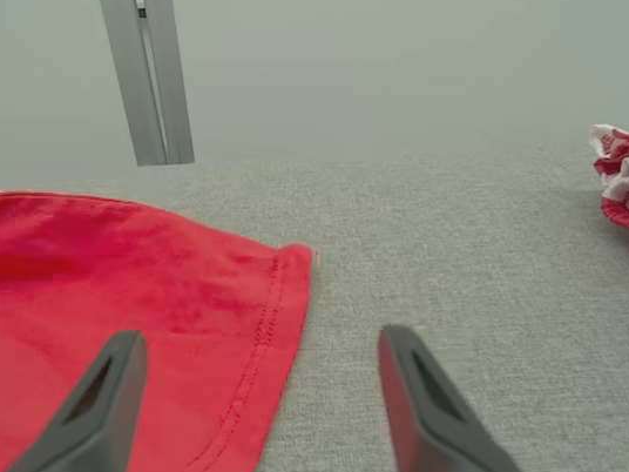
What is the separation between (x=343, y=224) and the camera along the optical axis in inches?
12.86

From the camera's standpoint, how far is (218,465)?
18.2 centimetres

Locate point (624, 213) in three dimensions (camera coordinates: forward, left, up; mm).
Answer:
(306, -150, 10)

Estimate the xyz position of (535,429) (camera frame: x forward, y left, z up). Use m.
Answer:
(0.207, -0.077, -0.068)

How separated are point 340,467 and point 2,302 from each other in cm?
16.5

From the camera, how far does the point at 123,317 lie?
0.796 ft

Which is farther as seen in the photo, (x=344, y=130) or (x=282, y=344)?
(x=344, y=130)

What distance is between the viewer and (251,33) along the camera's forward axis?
672mm

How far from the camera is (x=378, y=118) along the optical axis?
72.7 centimetres

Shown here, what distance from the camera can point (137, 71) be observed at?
0.683 metres

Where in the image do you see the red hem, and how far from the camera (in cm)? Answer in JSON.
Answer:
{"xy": [276, 356], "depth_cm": 23.0}

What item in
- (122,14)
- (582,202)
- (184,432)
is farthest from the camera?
(122,14)

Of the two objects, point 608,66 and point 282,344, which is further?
point 608,66

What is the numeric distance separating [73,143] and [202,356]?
1.903 ft

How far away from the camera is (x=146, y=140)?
727 millimetres

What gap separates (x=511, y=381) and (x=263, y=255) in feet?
0.393

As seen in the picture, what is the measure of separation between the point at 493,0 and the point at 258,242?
0.507 meters

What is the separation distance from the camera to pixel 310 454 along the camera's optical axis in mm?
195
